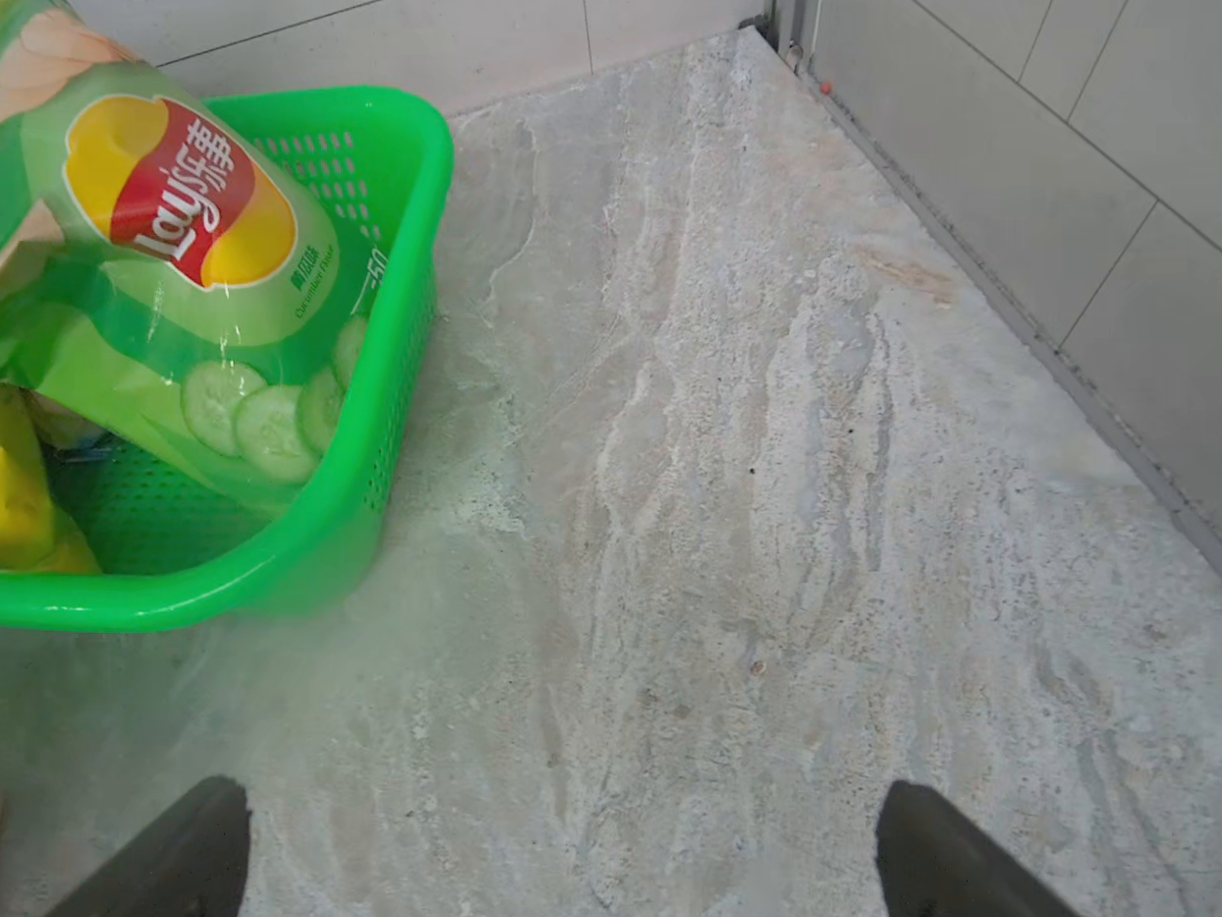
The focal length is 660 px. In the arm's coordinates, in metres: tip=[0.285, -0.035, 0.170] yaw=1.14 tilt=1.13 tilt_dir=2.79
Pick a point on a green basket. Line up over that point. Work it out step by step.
Green basket: pixel (403, 144)
Going straight down, the gripper lands at: (648, 904)
Offset right in the picture ~ -0.098 m
Offset up in the picture ~ 0.294 m
Picture right, in the arm's axes = (cos(yaw), sin(yaw)) = (cos(1.14), sin(1.14)) = (0.418, 0.909)
Picture up, in the arm's axes = (-sin(yaw), cos(yaw)) = (-0.909, 0.418)
Move = offset right * picture right + offset up * picture up = -0.098 * (0.418, 0.909) + 0.294 * (-0.909, 0.418) = (-0.308, 0.034) m
New position = tip + move = (0.285, -0.035) + (-0.308, 0.034) = (-0.023, -0.001) m
Distance to move = sqrt((-0.308)**2 + 0.034**2) = 0.310 m
Lined up already (within 0.02 m)? 0.310 >= 0.02, so no
